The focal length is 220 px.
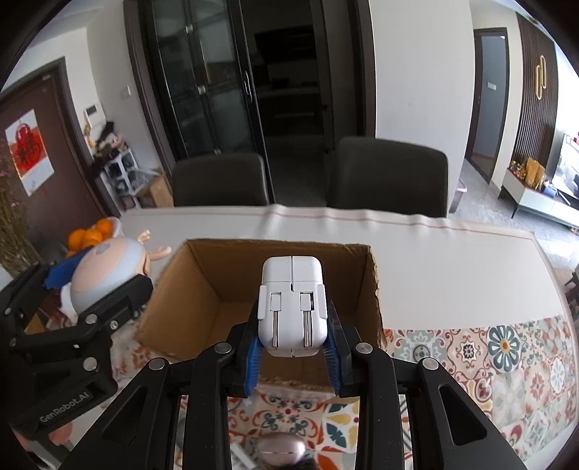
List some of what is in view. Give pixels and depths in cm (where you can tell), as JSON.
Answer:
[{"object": "white plug adapter", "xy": [292, 304], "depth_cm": 9.3}, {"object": "patterned tile runner", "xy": [507, 354]}, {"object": "night light", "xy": [105, 268], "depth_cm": 9.9}]

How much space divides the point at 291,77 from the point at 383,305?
11.043 ft

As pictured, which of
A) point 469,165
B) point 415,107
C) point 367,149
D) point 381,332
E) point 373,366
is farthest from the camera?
point 469,165

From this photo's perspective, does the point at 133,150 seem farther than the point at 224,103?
Yes

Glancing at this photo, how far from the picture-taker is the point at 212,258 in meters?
0.28

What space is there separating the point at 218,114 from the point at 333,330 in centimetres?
161.7

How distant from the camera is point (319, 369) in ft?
0.91

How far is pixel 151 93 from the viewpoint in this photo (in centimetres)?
110.1

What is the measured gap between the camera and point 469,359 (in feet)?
0.78

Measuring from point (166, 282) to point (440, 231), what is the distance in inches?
21.60

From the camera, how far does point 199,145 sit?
1478mm

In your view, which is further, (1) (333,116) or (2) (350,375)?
(1) (333,116)

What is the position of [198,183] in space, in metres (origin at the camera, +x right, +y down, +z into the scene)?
(-0.303, -0.210, 0.649)

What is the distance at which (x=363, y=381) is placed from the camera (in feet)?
0.21

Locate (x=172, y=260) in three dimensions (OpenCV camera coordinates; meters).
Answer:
(-0.153, 0.014, 0.255)

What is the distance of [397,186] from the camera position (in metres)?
0.61

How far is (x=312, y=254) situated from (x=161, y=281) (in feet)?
0.60

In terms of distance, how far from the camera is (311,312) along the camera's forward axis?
3.59 inches
